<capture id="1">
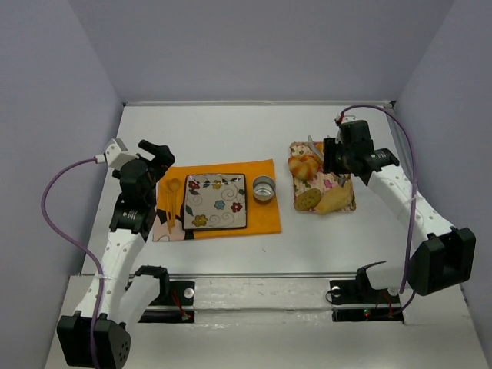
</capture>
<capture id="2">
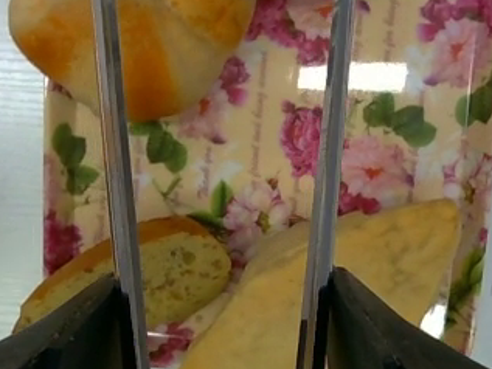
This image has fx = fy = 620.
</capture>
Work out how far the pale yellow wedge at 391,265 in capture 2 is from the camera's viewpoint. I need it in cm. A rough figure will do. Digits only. 26
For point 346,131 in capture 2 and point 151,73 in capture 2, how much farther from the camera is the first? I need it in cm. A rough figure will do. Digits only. 5
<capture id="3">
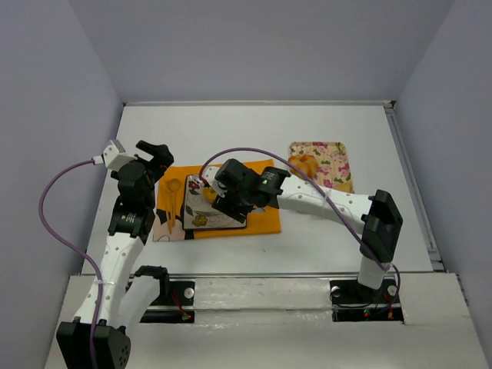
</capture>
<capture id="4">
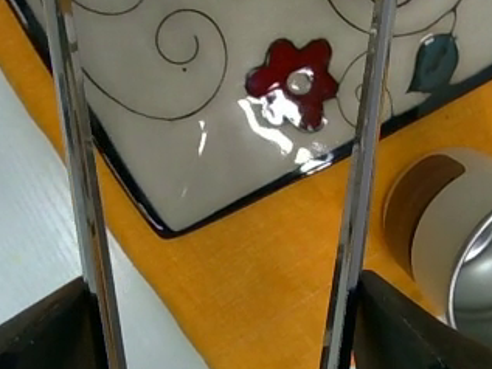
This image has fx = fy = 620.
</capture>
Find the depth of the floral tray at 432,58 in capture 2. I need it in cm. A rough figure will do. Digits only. 29
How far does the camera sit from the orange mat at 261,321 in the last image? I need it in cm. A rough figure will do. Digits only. 29
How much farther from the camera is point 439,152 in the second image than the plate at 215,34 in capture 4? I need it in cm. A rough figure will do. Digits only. 6
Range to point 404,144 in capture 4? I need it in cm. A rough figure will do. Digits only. 27
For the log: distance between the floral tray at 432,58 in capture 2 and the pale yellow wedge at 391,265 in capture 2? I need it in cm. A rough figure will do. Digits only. 10
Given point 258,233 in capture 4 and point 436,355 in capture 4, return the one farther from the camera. point 258,233 in capture 4
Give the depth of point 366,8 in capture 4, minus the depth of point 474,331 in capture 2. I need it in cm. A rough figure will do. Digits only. -5
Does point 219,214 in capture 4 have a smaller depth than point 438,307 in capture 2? yes
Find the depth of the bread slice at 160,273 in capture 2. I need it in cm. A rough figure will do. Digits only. 27
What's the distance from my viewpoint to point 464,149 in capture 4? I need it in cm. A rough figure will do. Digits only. 28
